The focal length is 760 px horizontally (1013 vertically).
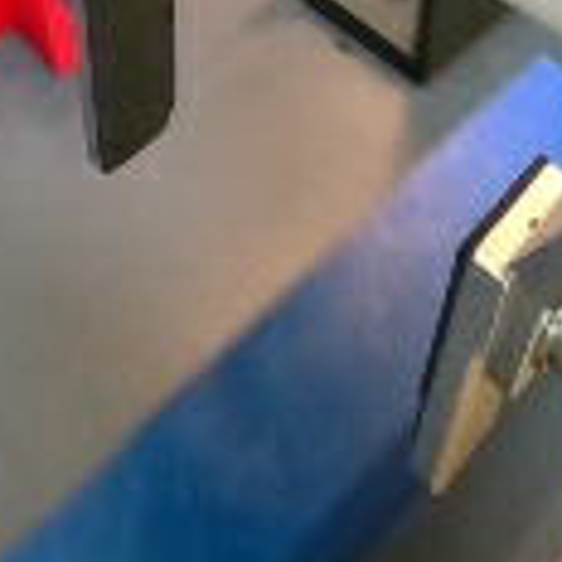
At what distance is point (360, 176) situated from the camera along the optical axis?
25.2cm

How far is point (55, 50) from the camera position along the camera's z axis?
275 mm

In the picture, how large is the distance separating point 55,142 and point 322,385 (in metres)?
0.141

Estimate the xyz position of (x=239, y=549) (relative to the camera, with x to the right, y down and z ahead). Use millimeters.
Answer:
(-8, 38, 139)

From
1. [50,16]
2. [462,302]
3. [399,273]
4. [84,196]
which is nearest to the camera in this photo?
[462,302]

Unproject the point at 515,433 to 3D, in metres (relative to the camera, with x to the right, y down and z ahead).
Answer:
(0.061, 0.030, 0.199)

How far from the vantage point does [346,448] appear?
15.2 cm

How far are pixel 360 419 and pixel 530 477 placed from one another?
6.1 centimetres

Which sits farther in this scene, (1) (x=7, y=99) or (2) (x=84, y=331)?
(1) (x=7, y=99)

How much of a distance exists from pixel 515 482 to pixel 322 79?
0.437 ft

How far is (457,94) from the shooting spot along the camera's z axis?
0.901 ft

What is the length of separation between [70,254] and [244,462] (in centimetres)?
10.5

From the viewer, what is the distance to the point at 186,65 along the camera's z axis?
28.2 centimetres

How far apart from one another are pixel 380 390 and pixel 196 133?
0.126 metres

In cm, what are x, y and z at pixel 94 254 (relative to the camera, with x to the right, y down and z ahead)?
(-5.7, -0.6, 23.2)

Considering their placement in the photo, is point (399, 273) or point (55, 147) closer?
point (399, 273)

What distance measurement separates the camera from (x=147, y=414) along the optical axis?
0.201 m

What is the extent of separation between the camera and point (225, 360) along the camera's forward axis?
0.534 ft

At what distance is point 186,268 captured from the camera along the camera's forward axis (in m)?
0.229

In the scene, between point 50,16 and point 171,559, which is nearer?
point 171,559

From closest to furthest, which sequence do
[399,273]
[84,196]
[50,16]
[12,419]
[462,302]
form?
[462,302] < [399,273] < [12,419] < [84,196] < [50,16]

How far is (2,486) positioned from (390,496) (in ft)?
0.321

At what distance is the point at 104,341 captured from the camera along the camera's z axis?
0.213 metres
